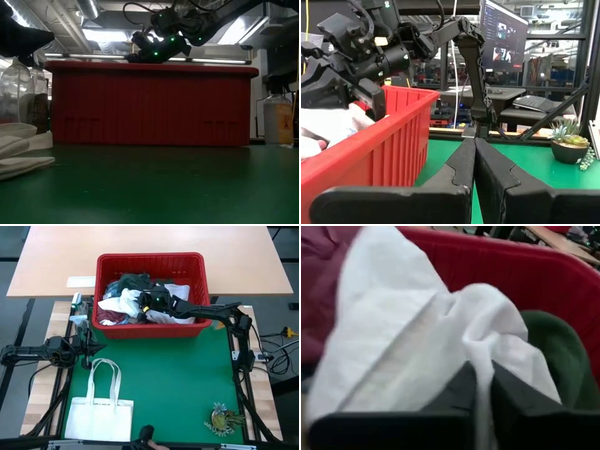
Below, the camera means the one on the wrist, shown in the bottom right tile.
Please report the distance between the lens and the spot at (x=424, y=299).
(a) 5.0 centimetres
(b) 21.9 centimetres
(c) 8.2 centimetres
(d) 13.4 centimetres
(d)
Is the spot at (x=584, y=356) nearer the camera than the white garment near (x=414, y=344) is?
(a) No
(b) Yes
(a)
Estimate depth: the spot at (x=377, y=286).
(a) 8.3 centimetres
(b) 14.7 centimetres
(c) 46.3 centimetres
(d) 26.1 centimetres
(b)
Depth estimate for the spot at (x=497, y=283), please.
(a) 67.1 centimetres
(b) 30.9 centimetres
(b)
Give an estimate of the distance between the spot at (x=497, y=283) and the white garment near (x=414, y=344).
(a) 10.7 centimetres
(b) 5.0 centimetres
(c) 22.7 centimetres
(c)
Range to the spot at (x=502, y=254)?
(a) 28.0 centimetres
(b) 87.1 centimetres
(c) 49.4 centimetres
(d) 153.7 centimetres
(a)
